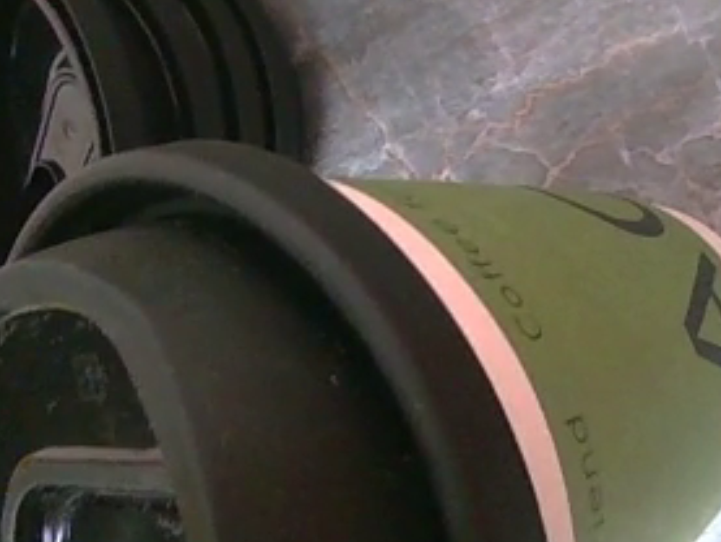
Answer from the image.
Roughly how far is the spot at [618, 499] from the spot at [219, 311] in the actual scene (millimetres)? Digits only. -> 49
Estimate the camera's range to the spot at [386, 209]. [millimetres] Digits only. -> 109
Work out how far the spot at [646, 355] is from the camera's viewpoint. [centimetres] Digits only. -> 12.8
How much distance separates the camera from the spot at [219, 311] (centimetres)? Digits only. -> 9.5
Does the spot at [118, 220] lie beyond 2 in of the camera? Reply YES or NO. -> YES
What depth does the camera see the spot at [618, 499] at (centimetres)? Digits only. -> 11.0
